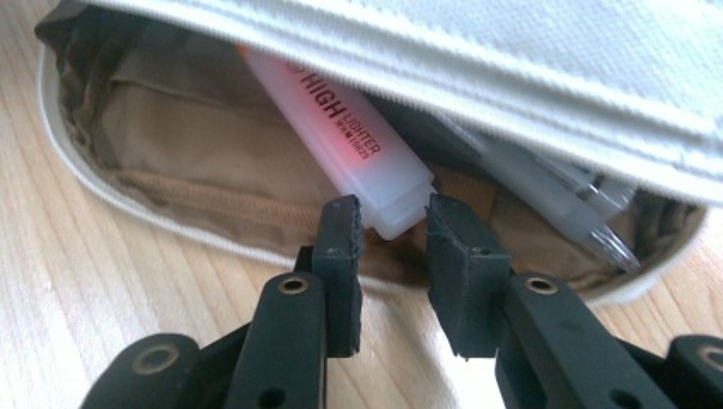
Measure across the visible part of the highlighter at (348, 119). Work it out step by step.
Actual size ≈ 2.1 cm
Opposite edges: (309, 149), (370, 104)
Size in the image = √((370 − 309)² + (149 − 104)²) = 76 px
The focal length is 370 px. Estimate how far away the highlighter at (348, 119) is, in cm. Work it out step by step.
Depth = focal length × actual size ÷ size in the image = 370 × 2.1 ÷ 76 = 10.2 cm
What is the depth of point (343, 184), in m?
0.100
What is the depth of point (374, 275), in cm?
12.2
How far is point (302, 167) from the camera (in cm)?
12.9
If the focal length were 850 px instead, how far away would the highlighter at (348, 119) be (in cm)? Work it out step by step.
Depth = focal length × actual size ÷ size in the image = 850 × 2.1 ÷ 76 = 23.5 cm
